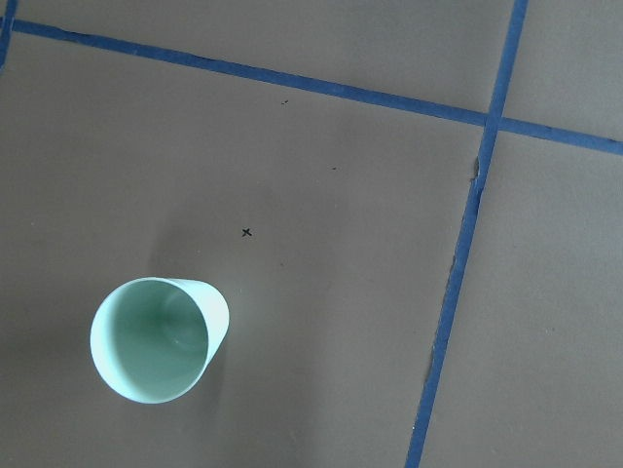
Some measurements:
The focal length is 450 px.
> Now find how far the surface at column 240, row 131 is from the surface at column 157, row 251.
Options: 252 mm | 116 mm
116 mm
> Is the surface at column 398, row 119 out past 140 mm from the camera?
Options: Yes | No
Yes
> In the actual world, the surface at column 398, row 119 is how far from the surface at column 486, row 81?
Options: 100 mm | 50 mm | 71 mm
71 mm
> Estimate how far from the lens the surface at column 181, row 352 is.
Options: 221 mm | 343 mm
343 mm
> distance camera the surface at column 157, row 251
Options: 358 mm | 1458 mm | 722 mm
358 mm
